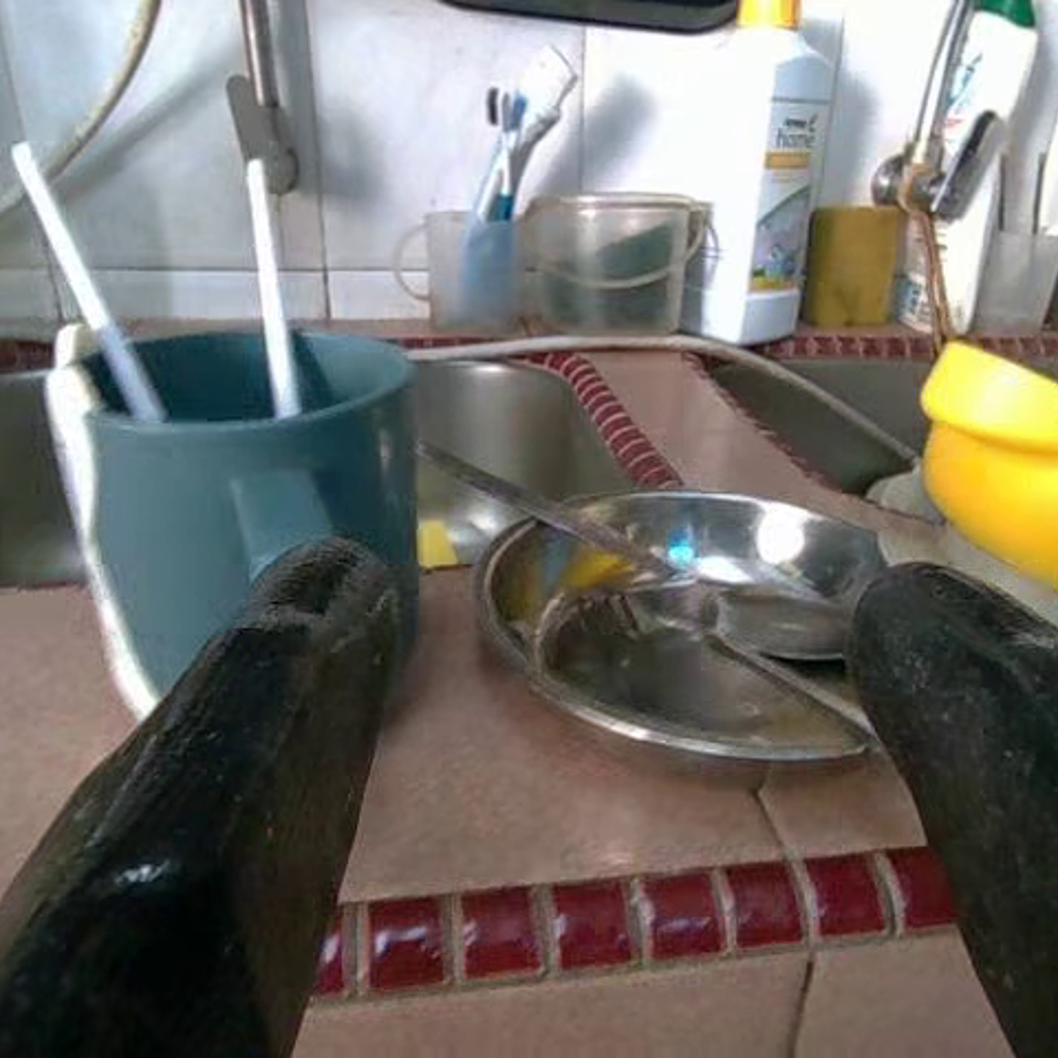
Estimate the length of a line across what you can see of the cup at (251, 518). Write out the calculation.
Actual size ≈ 7.6 cm
Opposite edges: (75, 524), (414, 514)
Size in pixels = sqrt((414 - 75)^2 + (524 - 514)^2) = 339 px
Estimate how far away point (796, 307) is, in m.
0.66
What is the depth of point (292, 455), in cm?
17.8
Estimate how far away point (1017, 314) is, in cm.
70.6
